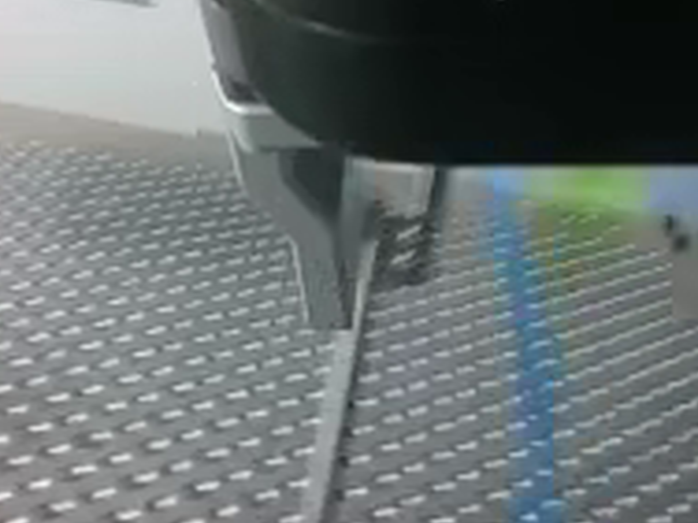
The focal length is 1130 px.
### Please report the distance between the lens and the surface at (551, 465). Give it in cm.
Roughly 42.3 cm.

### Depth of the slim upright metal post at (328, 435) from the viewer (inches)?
Somewhere near 12.5 in.

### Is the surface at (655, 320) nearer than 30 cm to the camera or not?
No

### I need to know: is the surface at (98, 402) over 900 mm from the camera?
No

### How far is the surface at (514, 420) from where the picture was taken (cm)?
I'd say 45.0 cm.

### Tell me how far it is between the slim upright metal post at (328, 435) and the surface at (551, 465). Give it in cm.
That's roughly 13.7 cm.

